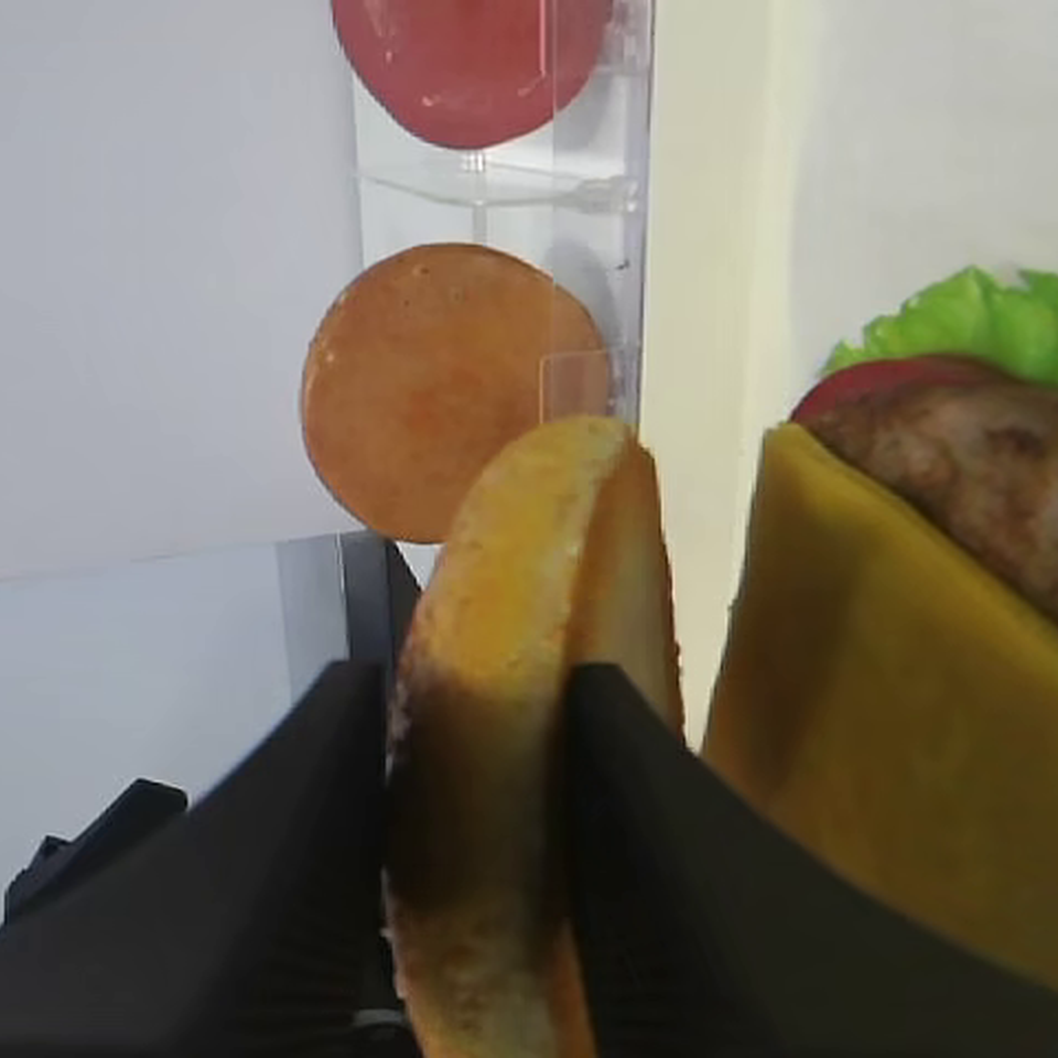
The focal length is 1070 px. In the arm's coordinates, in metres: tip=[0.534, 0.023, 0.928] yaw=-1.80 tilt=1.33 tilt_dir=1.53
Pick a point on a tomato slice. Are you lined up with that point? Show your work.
Tomato slice: at (880, 382)
Going straight down, the gripper lands at: (968, 636)
Offset right in the image: about -0.041 m
Offset up in the image: about 0.015 m
Image right, in the arm's axes = (cos(yaw), sin(yaw)) = (cos(-1.80), sin(-1.80)) = (-0.227, -0.974)
Image up, in the arm's axes = (-sin(yaw), cos(yaw)) = (0.974, -0.227)
Move = offset right * image right + offset up * image up = -0.041 * (-0.227, -0.974) + 0.015 * (0.974, -0.227) = (0.024, 0.037) m
New position = tip + move = (0.534, 0.023) + (0.024, 0.037) = (0.558, 0.060) m
Distance to move = sqrt(0.024^2 + 0.037^2) = 0.044 m
Lined up (within 0.02 m)? 0.044 >= 0.02, so no
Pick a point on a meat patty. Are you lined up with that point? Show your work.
Meat patty: at (1034, 497)
Going straight down, the gripper lands at: (968, 636)
Offset right in the image: about -0.002 m
Offset up in the image: about 0.019 m
Image right, in the arm's axes = (cos(yaw), sin(yaw)) = (cos(-1.80), sin(-1.80)) = (-0.227, -0.974)
Image up, in the arm's axes = (-sin(yaw), cos(yaw)) = (0.974, -0.227)
Move = offset right * image right + offset up * image up = -0.002 * (-0.227, -0.974) + 0.019 * (0.974, -0.227) = (0.019, -0.002) m
New position = tip + move = (0.534, 0.023) + (0.019, -0.002) = (0.553, 0.021) m
Distance to move = sqrt(0.019^2 + (-0.002)^2) = 0.019 m
Lined up (within 0.02 m)? 0.019 < 0.02, so yes
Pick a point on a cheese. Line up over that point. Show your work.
Cheese: at (902, 706)
Going straight down, the gripper lands at: (968, 636)
Offset right in the image: about -0.006 m
Offset up in the image: about -0.016 m
Image right, in the arm's axes = (cos(yaw), sin(yaw)) = (cos(-1.80), sin(-1.80)) = (-0.227, -0.974)
Image up, in the arm's axes = (-sin(yaw), cos(yaw)) = (0.974, -0.227)
Move = offset right * image right + offset up * image up = -0.006 * (-0.227, -0.974) + (-0.016) * (0.974, -0.227) = (-0.014, 0.009) m
New position = tip + move = (0.534, 0.023) + (-0.014, 0.009) = (0.520, 0.032) m
Distance to move = sqrt((-0.014)^2 + 0.009^2) = 0.017 m
Lined up before the move (within 0.02 m)? 0.017 < 0.02, so yes
